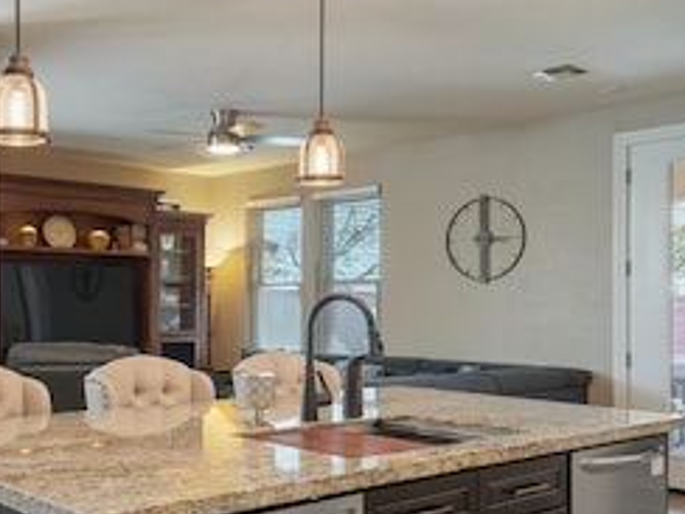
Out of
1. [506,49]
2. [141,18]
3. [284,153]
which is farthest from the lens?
[284,153]

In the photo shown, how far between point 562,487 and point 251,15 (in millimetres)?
2754

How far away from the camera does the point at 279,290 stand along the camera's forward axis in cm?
899

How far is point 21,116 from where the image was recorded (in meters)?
2.76

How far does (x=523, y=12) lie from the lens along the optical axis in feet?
15.0

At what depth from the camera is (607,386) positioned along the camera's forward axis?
6701 millimetres

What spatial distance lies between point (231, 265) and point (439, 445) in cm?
701

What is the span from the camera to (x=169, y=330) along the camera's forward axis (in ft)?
28.1

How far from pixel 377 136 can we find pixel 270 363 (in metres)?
4.33

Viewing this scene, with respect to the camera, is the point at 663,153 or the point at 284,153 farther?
the point at 284,153

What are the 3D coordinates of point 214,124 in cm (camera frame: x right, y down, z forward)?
(-94, -95, 640)

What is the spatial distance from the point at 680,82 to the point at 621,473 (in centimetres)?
392

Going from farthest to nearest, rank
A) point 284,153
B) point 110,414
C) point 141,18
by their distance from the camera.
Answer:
point 284,153, point 141,18, point 110,414

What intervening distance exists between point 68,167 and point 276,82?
10.5ft

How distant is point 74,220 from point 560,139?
13.1ft

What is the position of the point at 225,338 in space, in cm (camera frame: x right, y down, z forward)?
(-127, 87, 941)

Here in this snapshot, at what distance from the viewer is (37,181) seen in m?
7.02

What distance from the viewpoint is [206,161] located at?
28.9 feet

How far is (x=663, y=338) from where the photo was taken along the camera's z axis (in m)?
6.45

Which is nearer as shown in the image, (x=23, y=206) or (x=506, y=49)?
(x=506, y=49)

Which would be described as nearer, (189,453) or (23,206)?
(189,453)

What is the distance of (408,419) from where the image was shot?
2948 millimetres

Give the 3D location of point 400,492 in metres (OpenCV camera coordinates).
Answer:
(0.12, 0.55, 2.13)
